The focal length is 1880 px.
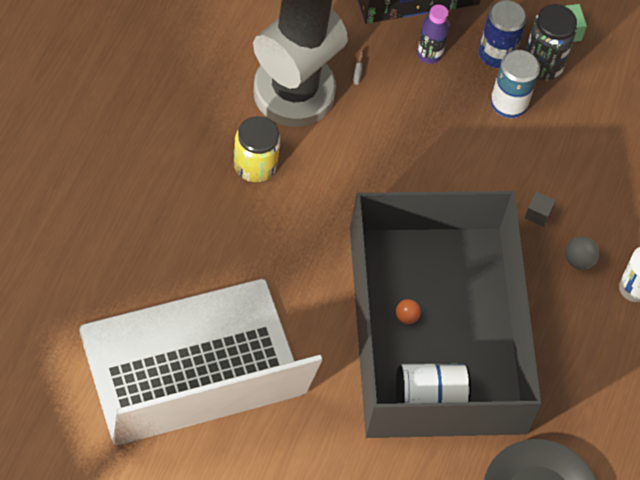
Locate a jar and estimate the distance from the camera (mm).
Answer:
(552, 39), 3233 mm

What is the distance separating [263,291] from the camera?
307.9 cm

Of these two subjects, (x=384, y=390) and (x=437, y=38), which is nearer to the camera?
(x=384, y=390)

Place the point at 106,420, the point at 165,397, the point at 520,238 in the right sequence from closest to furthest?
the point at 165,397, the point at 106,420, the point at 520,238

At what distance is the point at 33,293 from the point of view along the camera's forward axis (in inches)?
120.33

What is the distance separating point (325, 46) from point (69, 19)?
1.644 feet

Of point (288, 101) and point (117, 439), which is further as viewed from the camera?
point (288, 101)

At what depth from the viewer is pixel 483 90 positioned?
332.1 cm

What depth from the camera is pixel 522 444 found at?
9.764 ft

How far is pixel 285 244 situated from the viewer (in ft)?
10.30

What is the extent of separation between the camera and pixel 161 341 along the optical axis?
3.02 m

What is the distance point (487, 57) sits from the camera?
3.33 m

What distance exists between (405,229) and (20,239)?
2.100 ft

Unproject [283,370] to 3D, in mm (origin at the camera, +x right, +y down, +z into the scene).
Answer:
(-54, 195, 2810)

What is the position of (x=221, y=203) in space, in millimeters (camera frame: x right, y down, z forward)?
(-166, -61, 3167)

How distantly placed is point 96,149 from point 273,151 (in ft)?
1.02

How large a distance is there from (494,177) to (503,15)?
281mm

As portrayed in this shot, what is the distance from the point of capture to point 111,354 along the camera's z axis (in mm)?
3002
